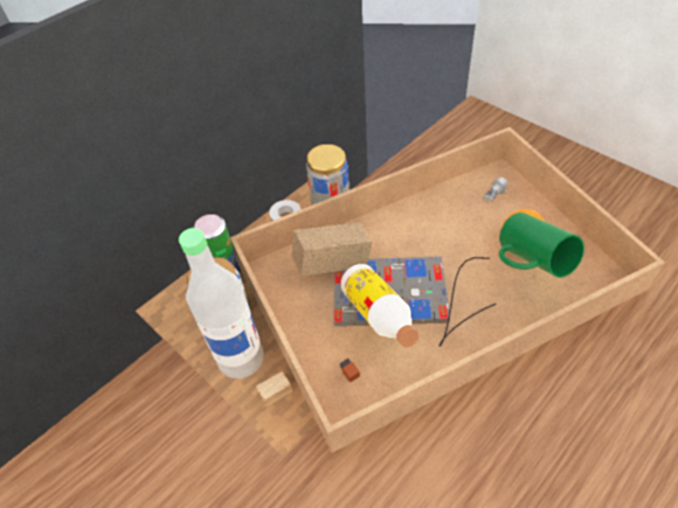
Q1. Need depth of the box located at 330,248 from the camera.
A1. 0.938m.

Q2. Which one's further back, the block located at 275,388 or the point at 510,185?
A2. The point at 510,185.

Q3. Which one is closer up, the bottle located at 379,304 or the jar located at 326,173?
A3. The bottle.

Q4. Which sits further from the lens, the point at 179,499 or the point at 400,203?
A4. The point at 400,203.

